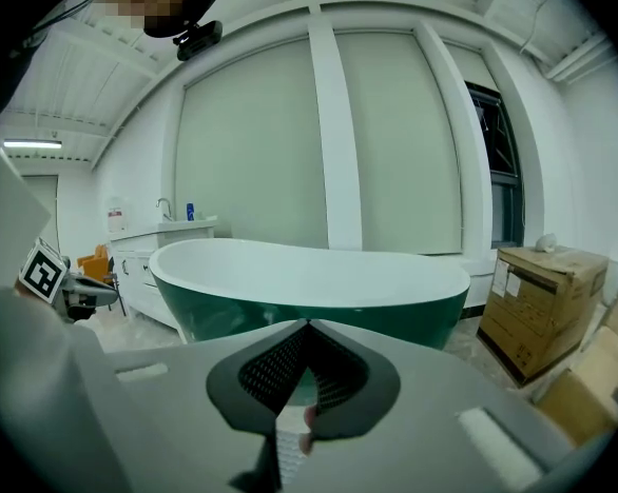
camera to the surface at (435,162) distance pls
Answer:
83.9 centimetres, roughly.
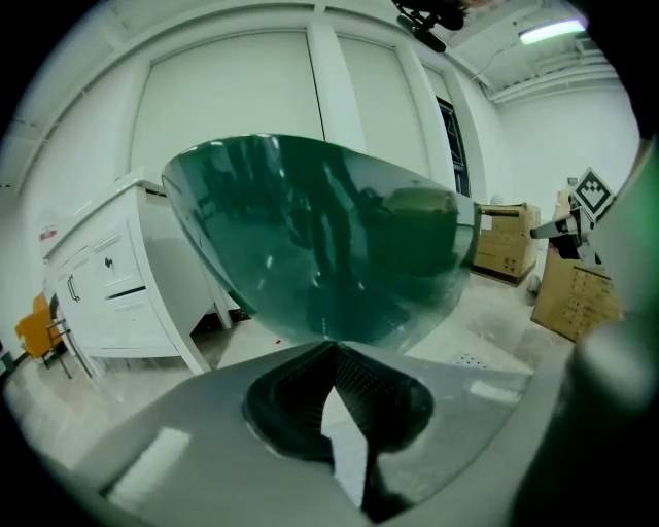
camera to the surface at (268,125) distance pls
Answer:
79.0 centimetres, roughly.
